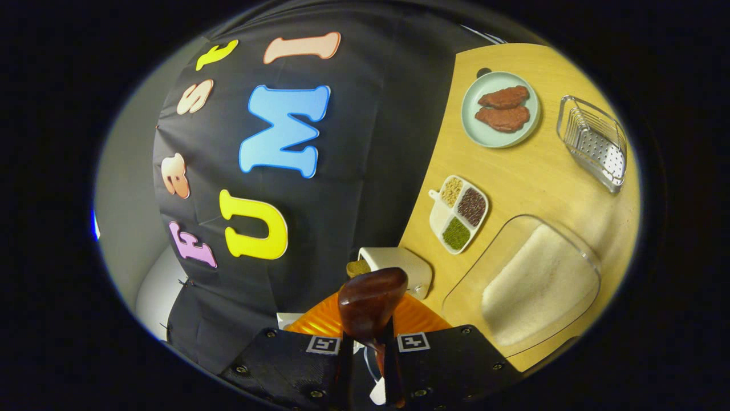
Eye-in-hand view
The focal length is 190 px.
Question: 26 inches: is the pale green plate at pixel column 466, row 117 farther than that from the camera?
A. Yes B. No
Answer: B

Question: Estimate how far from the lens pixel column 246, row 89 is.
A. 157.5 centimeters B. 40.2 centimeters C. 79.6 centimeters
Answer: B

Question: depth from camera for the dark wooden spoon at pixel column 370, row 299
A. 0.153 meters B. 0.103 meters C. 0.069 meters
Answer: C

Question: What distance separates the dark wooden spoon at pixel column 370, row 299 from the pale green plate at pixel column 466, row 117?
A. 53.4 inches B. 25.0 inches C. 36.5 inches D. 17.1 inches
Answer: D

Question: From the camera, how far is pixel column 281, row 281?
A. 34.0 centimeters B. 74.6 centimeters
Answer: B

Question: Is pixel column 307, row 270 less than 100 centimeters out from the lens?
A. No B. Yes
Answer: B

